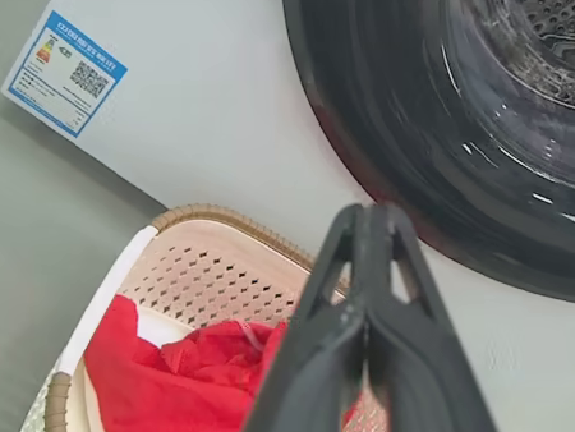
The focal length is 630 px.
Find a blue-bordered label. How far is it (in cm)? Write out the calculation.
Position in the image: (69, 74)
Edge pixels: (29, 49), (103, 102)
Span in the image = √((103 − 29)² + (102 − 49)²) = 91 px
Real span ≈ 6.8 cm
Distance from the camera = focal length × real span ÷ span in the image = 630 × 6.8 ÷ 91 = 47.1 cm
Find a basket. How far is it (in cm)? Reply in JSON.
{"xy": [211, 269], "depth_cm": 46.9}
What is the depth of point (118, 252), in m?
0.572
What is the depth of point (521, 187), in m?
0.470
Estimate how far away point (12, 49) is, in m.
0.601
